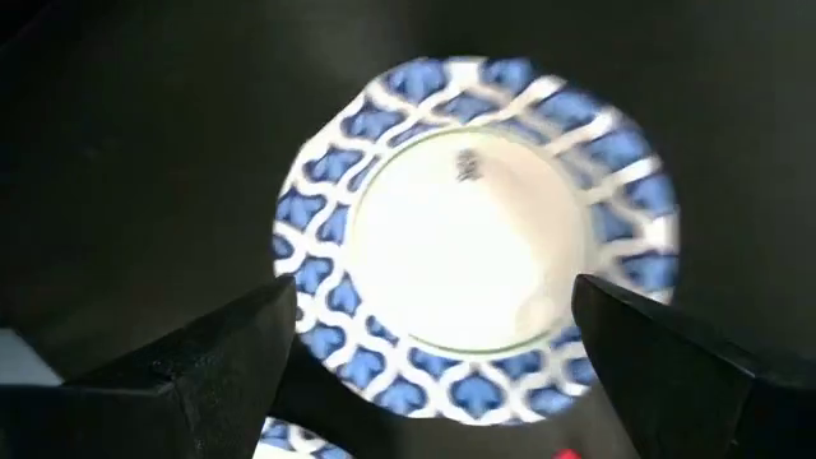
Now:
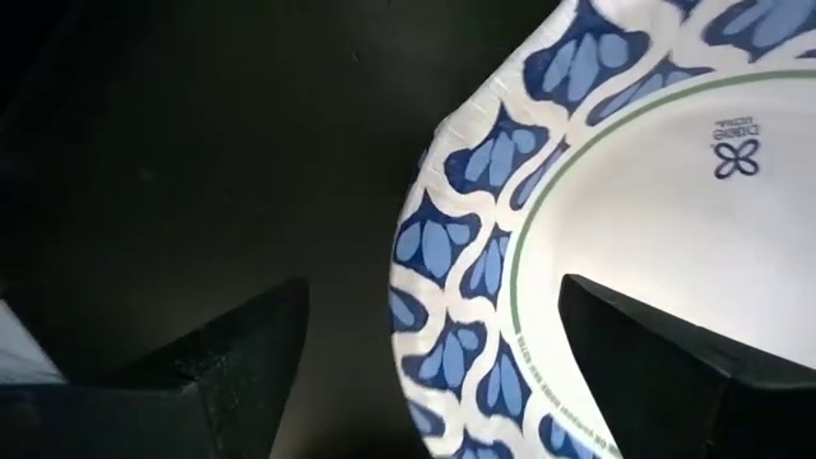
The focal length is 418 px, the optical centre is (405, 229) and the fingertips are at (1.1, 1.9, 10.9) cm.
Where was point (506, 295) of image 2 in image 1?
[347, 242]
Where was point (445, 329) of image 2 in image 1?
[305, 259]
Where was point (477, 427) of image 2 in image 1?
[325, 317]
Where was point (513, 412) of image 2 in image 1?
[348, 310]
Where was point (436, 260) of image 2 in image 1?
[298, 219]
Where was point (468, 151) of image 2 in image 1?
[315, 161]
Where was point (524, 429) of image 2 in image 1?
[354, 320]
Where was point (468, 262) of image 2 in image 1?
[320, 221]
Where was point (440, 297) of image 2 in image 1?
[302, 240]
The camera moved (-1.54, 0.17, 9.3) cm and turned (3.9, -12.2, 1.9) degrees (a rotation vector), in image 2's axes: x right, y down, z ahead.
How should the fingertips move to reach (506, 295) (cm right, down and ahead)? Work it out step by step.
Match in image 1: (347, 242)
Lens distortion: small
Without the rotation = (347, 242) rotated by (-3.9, 12.2, -1.9) degrees = (437, 271)
Shift in x = 437 - 506 = -69 px
Pixels from centre = 437 - 405 = 32 px
Depth = (focal length * move right - pixels from centre * move ahead) / shift = (418 * (-1.54) - 32 * 9.3) / (-69) = (-643.72 - 297.6) / (-69) = -941.32 / (-69) = 13.6 cm
Right of the camera = (x - centre x) * depth / focal length = (506 - 405) * 13.6 / 418 = 3.3 cm
Down from the camera = (y - centre y) * depth / focal length = (295 - 229) * 13.6 / 418 = 2.1 cm
Offset = (right, down, depth) - fingertips = (3.3, 2.1, 13.6) - (1.1, 1.9, 10.9) = (2.2, 0.2, 2.7) cm
If I closed now, would that point be between the fingertips? no
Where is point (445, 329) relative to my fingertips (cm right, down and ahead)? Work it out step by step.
Match in image 1: (305, 259)
Lens distortion: small
Without the rotation = (305, 259) rotated by (-3.9, 12.2, -1.9) degrees = (397, 288)
Shift in x = 397 - 445 = -48 px
Pixels from centre = 397 - 405 = -8 px
Depth = (focal length * move right - pixels from centre * move ahead) / shift = (418 * (-1.54) - (-8) * 9.3) / (-48) = (-643.72 - (-74.4)) / (-48) = -569.32 / (-48) = 11.9 cm
Right of the camera = (x - centre x) * depth / focal length = (445 - 405) * 11.9 / 418 = 1.1 cm
Down from the camera = (y - centre y) * depth / focal length = (329 - 229) * 11.9 / 418 = 2.8 cm
Offset = (right, down, depth) - fingertips = (1.1, 2.8, 11.9) - (1.1, 1.9, 10.9) = (0.0, 0.9, 1.0) cm
If I closed now, would that point be between the fingertips? maybe
